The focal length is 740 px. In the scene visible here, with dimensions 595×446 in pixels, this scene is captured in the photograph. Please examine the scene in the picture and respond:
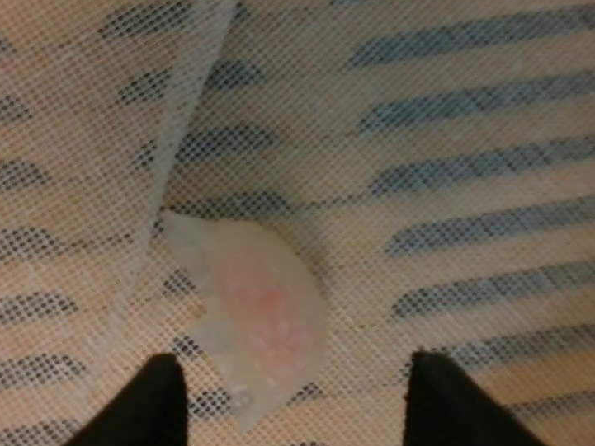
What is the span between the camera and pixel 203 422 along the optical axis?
0.532 feet

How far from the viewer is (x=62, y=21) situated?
155mm

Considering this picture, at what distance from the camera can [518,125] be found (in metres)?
0.169

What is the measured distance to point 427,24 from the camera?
0.541ft

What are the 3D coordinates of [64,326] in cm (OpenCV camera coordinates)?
(-4.9, 2.2, 15.8)

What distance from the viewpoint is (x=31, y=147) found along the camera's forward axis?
0.155 m

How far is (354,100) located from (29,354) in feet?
0.290

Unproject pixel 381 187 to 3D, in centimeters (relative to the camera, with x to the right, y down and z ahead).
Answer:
(1.9, -0.8, 16.5)

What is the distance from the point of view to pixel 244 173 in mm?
160

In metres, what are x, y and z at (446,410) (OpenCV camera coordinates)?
(0.019, 0.024, 0.096)

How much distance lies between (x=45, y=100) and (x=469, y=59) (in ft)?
0.303

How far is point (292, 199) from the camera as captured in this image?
16.2cm

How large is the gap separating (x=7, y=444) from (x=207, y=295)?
53 millimetres

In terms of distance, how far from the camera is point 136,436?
3.41 inches

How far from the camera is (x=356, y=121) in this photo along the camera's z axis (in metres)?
0.163

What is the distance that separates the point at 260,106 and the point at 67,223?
1.88 inches

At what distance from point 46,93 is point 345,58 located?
6.4 cm
